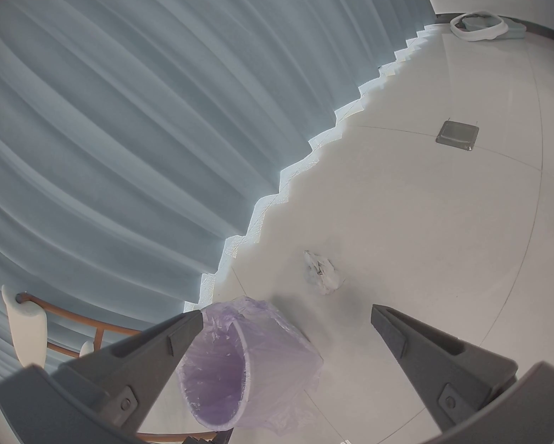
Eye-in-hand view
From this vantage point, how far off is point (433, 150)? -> 407 millimeters
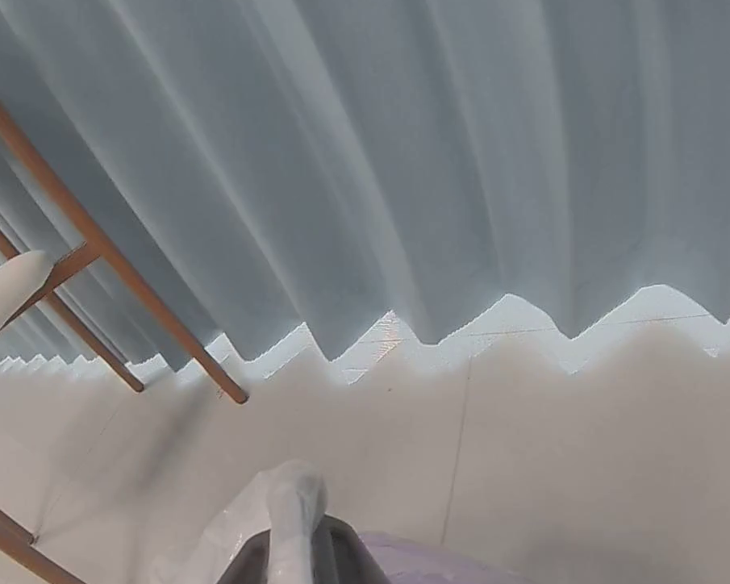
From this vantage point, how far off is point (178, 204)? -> 616 millimeters
